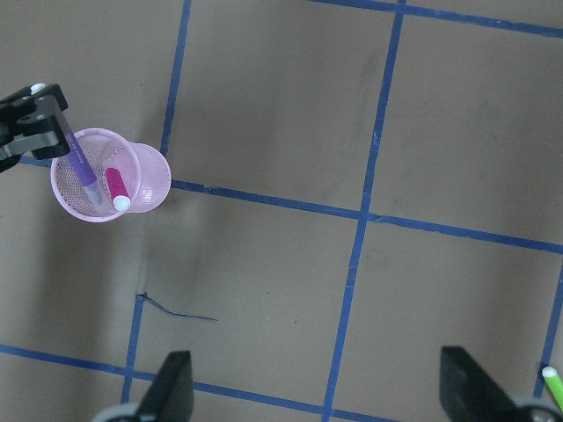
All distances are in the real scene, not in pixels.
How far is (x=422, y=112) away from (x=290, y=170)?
16.5 centimetres

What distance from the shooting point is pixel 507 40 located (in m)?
0.46

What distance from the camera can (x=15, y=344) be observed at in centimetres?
51.1

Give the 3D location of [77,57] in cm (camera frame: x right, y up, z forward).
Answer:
(-24.6, 18.4, 48.8)

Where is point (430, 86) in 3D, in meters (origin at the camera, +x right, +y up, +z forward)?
(0.168, 0.142, 0.467)

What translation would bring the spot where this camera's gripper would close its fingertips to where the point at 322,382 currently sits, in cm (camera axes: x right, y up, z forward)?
(3.5, -14.9, 33.1)

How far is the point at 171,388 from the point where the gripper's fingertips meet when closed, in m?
0.06

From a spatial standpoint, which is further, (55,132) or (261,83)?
(261,83)

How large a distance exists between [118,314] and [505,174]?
1.598ft

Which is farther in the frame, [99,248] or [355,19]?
[99,248]

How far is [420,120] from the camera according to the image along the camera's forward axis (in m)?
0.47

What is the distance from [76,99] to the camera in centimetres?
49.0

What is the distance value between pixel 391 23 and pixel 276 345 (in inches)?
15.69

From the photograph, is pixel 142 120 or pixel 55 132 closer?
pixel 55 132

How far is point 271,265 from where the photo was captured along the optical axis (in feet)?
1.60

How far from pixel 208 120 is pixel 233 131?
3.2 cm

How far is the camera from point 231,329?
494 mm

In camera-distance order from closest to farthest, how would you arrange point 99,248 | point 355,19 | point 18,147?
1. point 18,147
2. point 355,19
3. point 99,248

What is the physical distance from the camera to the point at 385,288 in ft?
1.58

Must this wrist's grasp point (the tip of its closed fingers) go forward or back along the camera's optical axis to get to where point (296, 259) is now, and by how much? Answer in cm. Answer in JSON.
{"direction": "forward", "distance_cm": 32.5}

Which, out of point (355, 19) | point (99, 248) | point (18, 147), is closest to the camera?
point (18, 147)

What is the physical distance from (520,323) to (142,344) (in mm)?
450

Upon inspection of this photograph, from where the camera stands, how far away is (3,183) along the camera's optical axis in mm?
501

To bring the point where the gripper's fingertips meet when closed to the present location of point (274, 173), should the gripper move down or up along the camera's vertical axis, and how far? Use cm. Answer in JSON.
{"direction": "up", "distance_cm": 10.2}

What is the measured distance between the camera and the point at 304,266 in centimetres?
48.5

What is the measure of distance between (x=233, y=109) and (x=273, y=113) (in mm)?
47

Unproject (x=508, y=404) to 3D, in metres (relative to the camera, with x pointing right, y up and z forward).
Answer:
(0.061, -0.053, 0.111)
